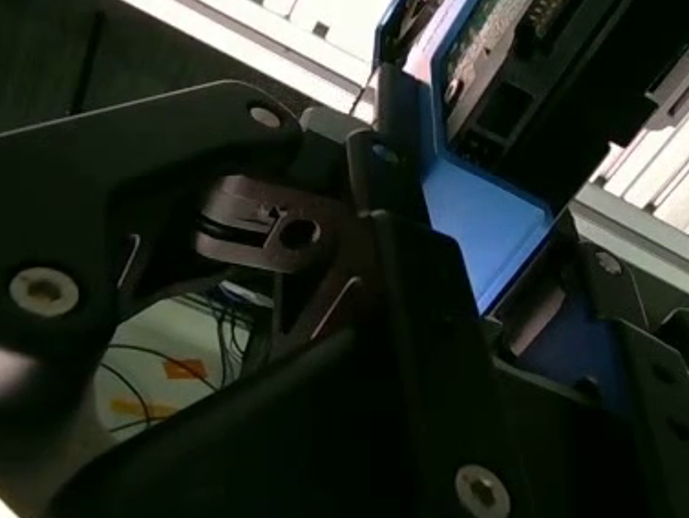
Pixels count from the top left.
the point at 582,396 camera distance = 95 mm.
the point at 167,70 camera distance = 1313 mm.
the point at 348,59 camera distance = 421 mm.
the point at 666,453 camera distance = 82 mm.
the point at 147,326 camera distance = 1488 mm.
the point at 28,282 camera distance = 71 mm.
